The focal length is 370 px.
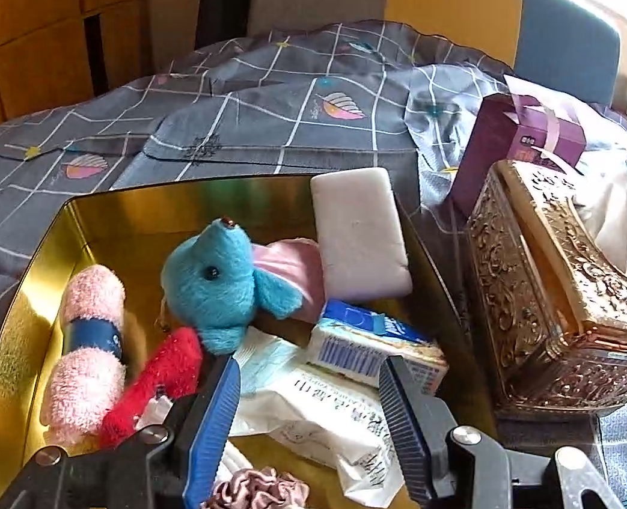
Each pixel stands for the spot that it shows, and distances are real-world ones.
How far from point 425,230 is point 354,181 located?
0.306 feet

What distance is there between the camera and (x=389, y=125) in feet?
1.677

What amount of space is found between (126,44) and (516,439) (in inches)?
56.29

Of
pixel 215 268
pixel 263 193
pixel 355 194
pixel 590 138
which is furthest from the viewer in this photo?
pixel 590 138

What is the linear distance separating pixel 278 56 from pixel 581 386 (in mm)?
695

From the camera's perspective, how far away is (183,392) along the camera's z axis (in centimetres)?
18.3

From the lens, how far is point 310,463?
183 mm

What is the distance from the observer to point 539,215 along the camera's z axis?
0.194 meters

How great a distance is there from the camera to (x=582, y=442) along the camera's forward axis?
0.602 ft

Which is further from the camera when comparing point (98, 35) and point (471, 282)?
point (98, 35)

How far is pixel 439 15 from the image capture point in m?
0.799

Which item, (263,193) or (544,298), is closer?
(544,298)

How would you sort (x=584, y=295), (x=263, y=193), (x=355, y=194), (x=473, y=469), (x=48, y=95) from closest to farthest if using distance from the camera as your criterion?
1. (x=473, y=469)
2. (x=584, y=295)
3. (x=355, y=194)
4. (x=263, y=193)
5. (x=48, y=95)

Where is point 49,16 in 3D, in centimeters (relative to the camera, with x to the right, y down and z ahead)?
(-70.7, -65.3, 64.8)

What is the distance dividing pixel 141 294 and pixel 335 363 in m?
0.166

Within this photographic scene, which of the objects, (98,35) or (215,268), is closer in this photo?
(215,268)

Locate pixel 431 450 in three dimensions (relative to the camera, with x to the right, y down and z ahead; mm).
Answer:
(26, 43, 71)

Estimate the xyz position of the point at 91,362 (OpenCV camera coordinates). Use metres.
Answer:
(-0.122, 0.059, 0.171)

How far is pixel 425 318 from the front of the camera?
8.81 inches

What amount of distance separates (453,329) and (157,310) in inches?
8.01

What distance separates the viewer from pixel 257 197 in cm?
30.0

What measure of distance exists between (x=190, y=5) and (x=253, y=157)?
44.42 inches

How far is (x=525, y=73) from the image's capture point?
822 mm
